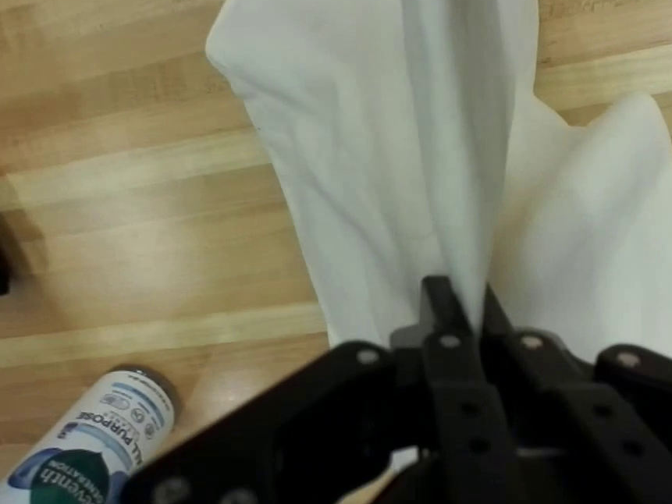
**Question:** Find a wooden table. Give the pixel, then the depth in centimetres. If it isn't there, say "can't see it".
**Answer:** column 169, row 250, 43.2 centimetres

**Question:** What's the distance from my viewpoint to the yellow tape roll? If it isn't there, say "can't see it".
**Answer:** can't see it

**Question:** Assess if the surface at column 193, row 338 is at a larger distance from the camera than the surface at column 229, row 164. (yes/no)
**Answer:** Yes.

